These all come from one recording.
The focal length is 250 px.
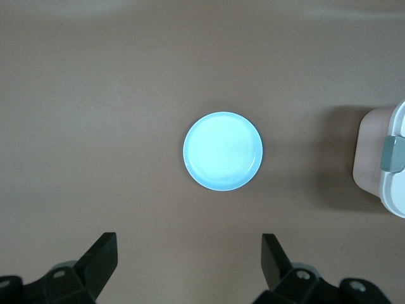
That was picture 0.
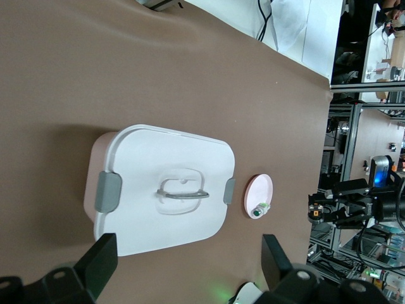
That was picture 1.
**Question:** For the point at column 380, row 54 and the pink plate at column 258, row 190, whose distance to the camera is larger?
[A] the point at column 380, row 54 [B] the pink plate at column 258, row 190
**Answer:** A

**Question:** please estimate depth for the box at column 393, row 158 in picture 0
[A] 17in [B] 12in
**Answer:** A

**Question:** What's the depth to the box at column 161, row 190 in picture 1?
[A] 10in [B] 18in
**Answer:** B

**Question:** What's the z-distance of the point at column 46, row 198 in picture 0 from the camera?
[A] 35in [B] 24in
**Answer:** B

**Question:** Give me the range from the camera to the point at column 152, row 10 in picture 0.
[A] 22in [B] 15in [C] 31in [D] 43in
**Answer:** A

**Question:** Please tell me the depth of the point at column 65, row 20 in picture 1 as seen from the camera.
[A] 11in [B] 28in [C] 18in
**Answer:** C

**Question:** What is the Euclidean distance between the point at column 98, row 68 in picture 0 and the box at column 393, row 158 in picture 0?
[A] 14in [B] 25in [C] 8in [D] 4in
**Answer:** B

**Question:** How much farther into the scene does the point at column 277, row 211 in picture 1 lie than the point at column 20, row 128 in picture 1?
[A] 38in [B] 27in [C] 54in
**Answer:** B

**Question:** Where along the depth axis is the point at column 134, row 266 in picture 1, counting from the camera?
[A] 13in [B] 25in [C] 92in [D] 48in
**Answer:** B

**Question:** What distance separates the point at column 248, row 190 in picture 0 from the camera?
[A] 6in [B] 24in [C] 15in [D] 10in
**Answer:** B

